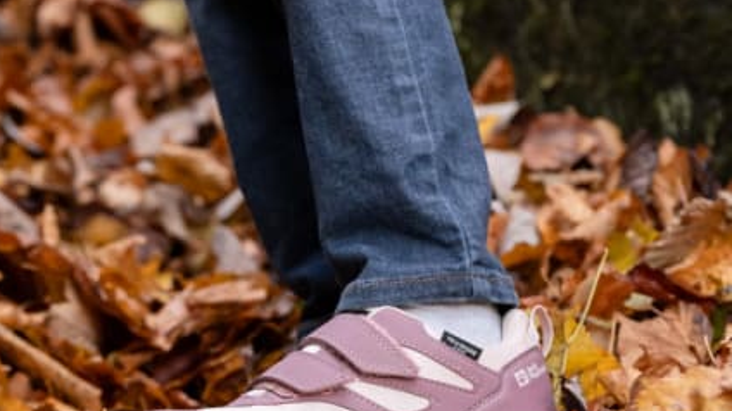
From this vantage point, how far off is the jeans cuff at (432, 290)? I need it in metres.
1.23 m

